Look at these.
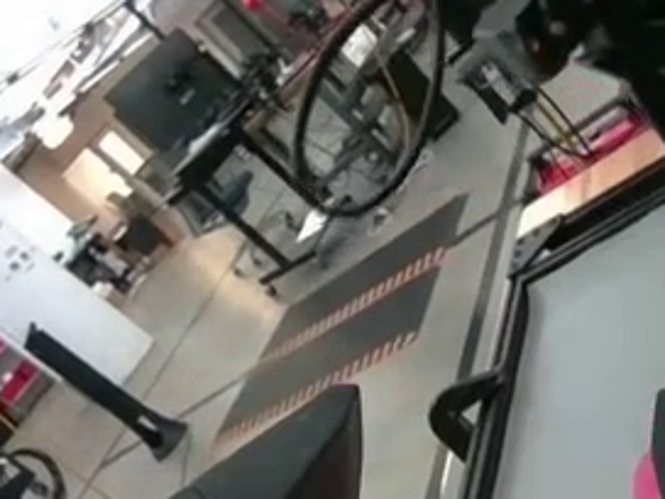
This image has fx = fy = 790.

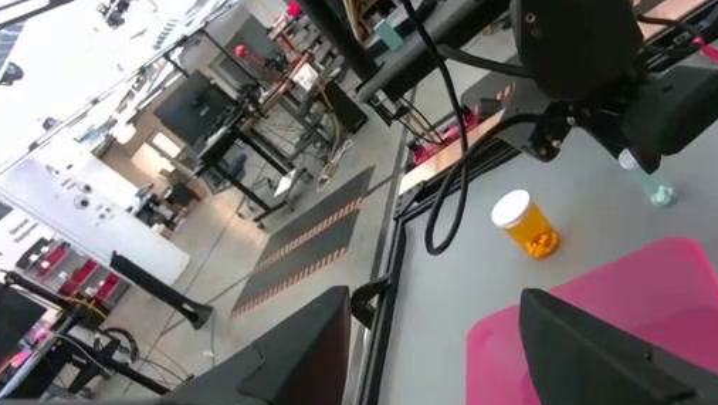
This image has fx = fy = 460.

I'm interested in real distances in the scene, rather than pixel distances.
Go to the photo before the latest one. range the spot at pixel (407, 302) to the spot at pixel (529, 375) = 2.66 m
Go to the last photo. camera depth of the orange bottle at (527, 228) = 0.45 m
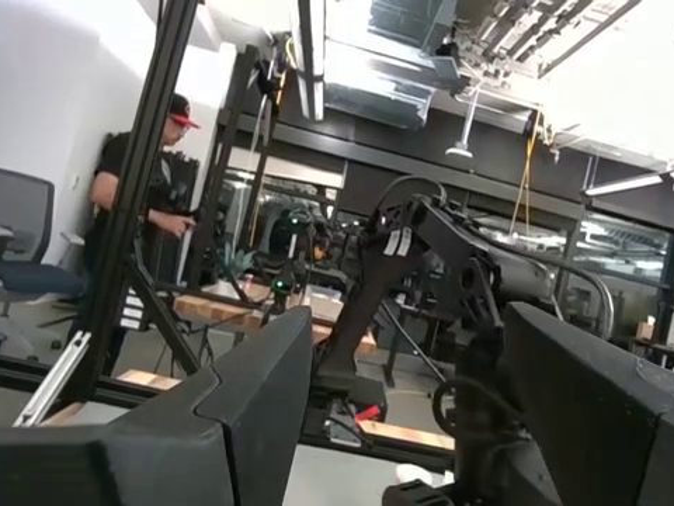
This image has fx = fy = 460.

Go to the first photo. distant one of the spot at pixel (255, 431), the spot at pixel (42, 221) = the spot at pixel (42, 221)
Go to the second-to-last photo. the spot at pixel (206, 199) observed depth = 5.12 m
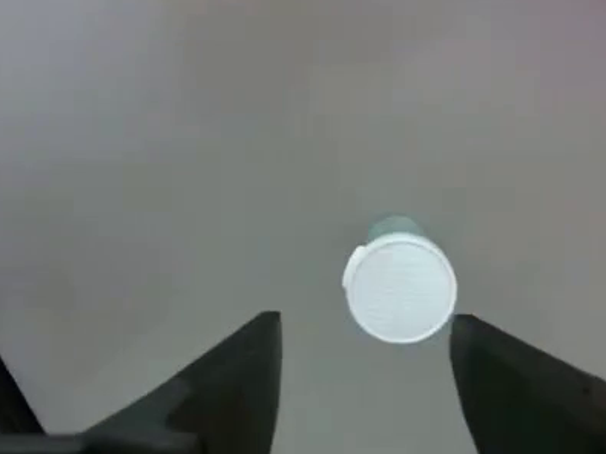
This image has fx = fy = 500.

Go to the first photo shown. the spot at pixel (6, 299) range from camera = 4.63 m
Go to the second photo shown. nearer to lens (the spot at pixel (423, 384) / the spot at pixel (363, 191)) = the spot at pixel (423, 384)
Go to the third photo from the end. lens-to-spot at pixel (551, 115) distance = 0.32 m
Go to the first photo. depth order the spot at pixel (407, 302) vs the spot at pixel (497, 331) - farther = the spot at pixel (407, 302)
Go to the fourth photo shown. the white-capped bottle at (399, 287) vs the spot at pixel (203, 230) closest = the white-capped bottle at (399, 287)
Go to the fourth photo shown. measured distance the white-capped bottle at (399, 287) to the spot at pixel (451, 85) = 0.08 m
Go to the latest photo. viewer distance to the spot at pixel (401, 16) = 0.17 m
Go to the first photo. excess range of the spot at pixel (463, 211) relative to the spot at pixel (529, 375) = 2.87 m
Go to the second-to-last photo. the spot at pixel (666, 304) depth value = 4.50 m
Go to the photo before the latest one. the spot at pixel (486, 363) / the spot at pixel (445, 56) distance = 3.36 m
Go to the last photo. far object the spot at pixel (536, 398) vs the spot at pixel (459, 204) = the spot at pixel (459, 204)
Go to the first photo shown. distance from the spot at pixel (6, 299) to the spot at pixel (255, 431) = 1.86 m
